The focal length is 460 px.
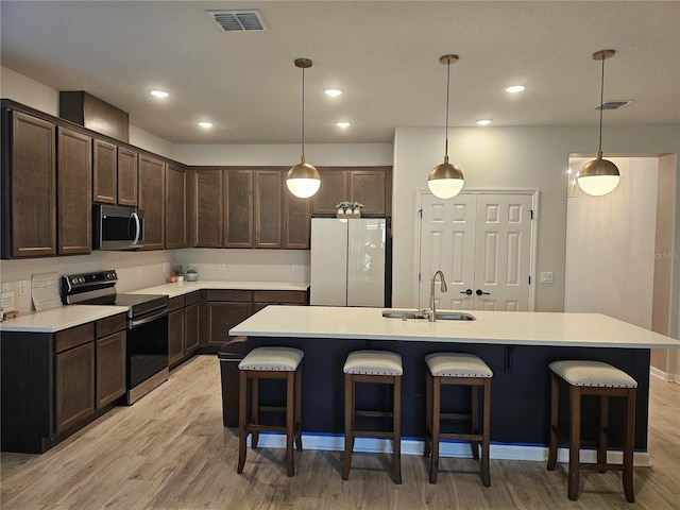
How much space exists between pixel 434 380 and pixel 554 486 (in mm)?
955

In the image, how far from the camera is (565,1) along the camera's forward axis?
2.33m

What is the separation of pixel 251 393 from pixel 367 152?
3.72m

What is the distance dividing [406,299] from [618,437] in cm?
243

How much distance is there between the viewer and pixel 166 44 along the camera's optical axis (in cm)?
291

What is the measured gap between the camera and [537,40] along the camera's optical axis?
2.78 meters

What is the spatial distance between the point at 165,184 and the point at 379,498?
409cm

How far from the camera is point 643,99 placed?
3902mm

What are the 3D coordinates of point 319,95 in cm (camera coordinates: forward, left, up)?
(391, 18, 137)

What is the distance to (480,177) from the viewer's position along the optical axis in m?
4.94

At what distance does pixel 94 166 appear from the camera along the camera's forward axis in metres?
3.88

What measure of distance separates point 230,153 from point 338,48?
3.53 meters

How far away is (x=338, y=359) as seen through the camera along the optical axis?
3215 millimetres

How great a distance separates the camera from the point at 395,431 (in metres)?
2.78

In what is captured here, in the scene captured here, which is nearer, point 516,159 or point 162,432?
point 162,432

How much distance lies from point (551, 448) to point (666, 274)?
304cm

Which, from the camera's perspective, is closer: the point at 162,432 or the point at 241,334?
the point at 241,334

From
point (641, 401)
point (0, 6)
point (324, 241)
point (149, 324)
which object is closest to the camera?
point (0, 6)

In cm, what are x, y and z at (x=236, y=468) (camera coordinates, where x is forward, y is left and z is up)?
(293, 67, -137)

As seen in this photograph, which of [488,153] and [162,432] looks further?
[488,153]

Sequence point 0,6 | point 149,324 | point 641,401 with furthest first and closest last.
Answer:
point 149,324 > point 641,401 > point 0,6

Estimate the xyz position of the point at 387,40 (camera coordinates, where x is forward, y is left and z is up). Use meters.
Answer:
(2.81, -0.29, 1.32)

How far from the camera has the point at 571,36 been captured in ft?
8.90
